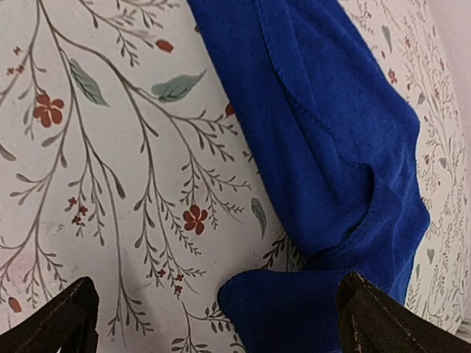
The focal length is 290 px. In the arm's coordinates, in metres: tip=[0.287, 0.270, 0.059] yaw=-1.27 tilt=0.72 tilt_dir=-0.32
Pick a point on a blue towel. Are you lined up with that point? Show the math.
Blue towel: at (310, 125)
Going straight down, the gripper lands at: (173, 262)
Offset right in the picture ~ 0.081 m
Offset up in the picture ~ 0.072 m
Picture right, in the arm's axes = (cos(yaw), sin(yaw)) = (cos(-1.27), sin(-1.27)) = (0.296, -0.955)
Picture up, in the arm's axes = (-sin(yaw), cos(yaw)) = (0.955, 0.296)
Move = offset right * picture right + offset up * picture up = 0.081 * (0.296, -0.955) + 0.072 * (0.955, 0.296) = (0.093, -0.056) m
Goal = tip + move = (0.287, 0.270) + (0.093, -0.056) = (0.380, 0.214) m
Length of the move = sqrt(0.093**2 + (-0.056)**2) = 0.109 m
Lined up (within 0.02 m)? 0.109 >= 0.02, so no
